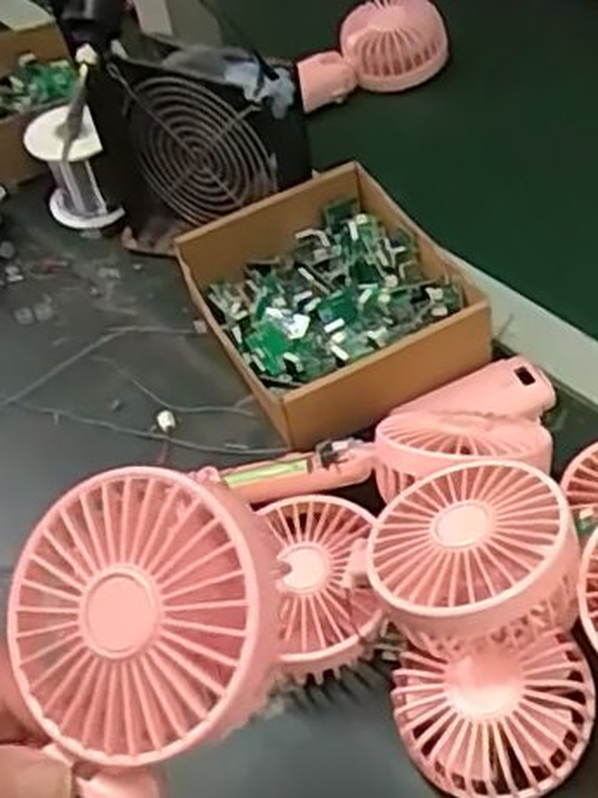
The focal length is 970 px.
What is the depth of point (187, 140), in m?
0.631
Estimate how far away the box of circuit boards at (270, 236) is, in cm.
61.1
